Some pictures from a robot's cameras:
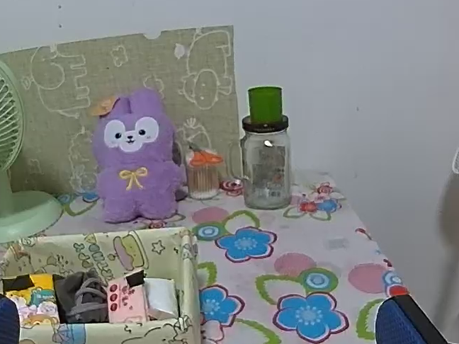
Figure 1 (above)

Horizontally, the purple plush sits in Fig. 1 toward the left.
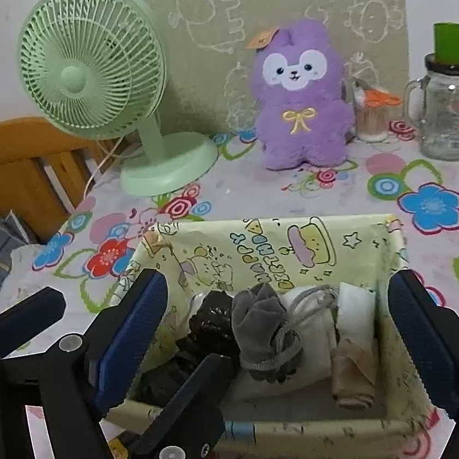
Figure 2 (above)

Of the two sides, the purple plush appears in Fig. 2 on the right.
